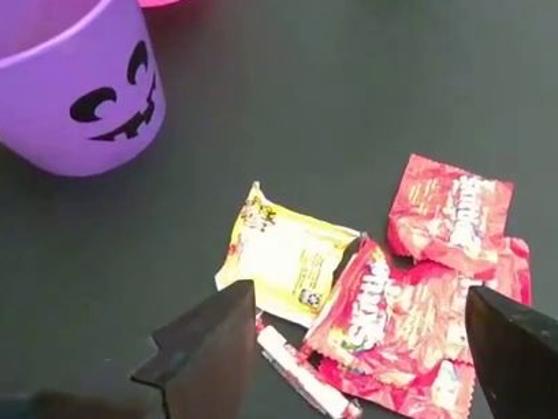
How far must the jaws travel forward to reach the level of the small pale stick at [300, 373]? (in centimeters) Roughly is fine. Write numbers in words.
Ten centimetres
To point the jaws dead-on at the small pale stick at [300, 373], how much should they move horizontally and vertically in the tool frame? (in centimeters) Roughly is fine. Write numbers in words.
Three centimetres to the left and eleven centimetres down
